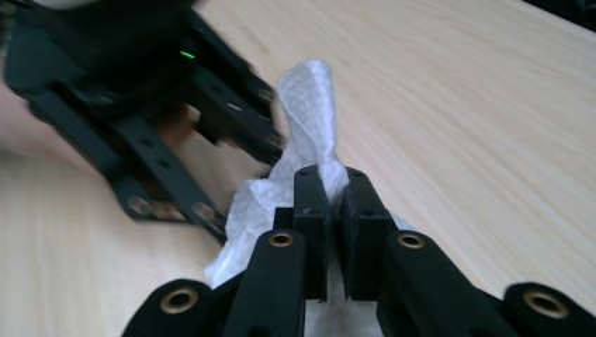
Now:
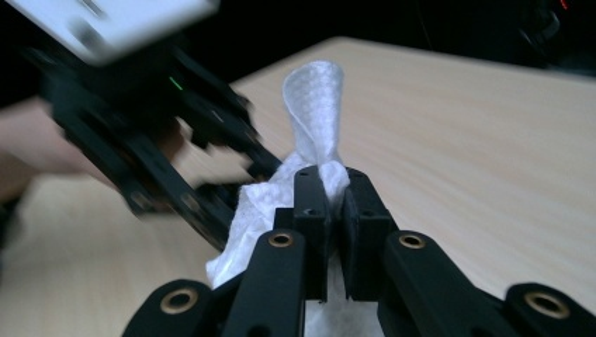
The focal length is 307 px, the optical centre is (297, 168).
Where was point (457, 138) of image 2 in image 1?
[549, 132]
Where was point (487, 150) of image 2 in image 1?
[588, 161]
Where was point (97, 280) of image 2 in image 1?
[45, 227]
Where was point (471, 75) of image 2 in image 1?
[570, 44]
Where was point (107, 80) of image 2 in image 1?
moved
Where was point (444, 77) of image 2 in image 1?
[534, 40]
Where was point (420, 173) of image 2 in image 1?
[499, 172]
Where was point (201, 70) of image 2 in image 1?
moved
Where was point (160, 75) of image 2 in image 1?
moved
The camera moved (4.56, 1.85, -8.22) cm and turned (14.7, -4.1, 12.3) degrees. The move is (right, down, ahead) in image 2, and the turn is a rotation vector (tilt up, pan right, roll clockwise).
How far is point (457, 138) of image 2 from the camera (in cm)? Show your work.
Same point in image 1: (549, 132)
Lens distortion: small
With the camera's turn undone = (549, 132) rotated by (-14.7, 4.1, -12.3) degrees = (576, 153)
Parallax in x = 576 − 457 = 119 px
Pixels from centre = 576 − 297 = 279 px
Depth = (focal length × move right − pixels from centre × move ahead) ÷ parallax = (307 × 4.56 − 279 × (-8.22)) ÷ 119 = (1399.92 − (-2293.38)) ÷ 119 = 3693.3 ÷ 119 = 31.0 cm
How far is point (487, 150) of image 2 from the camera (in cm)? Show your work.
Same point in image 1: (588, 161)
Lens distortion: small
With the camera's turn undone = (588, 161) rotated by (-14.7, 4.1, -12.3) degrees = (633, 173)
Parallax in x = 633 − 487 = 146 px
Pixels from centre = 633 − 297 = 336 px
Depth = (focal length × move right − pixels from centre × move ahead) ÷ parallax = (307 × 4.56 − 336 × (-8.22)) ÷ 146 = (1399.92 − (-2761.92)) ÷ 146 = 4161.84 ÷ 146 = 28.5 cm
